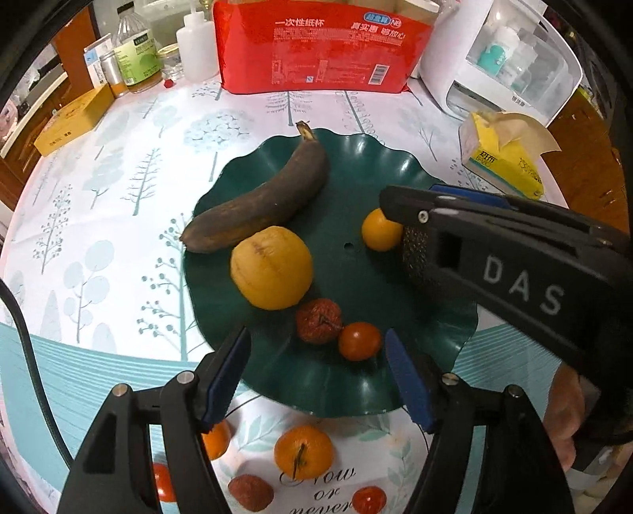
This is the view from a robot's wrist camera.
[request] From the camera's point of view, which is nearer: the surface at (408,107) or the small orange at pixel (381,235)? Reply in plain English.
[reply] The closer one is the small orange at pixel (381,235).
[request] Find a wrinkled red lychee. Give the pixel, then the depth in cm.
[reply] (319,320), 14.5 cm
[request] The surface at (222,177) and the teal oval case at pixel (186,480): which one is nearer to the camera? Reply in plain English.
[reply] The camera can't see the teal oval case from here.
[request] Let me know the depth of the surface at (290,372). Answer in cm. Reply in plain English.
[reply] Somewhere near 14.7 cm.
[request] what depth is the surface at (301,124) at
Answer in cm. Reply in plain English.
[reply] Roughly 19.5 cm.
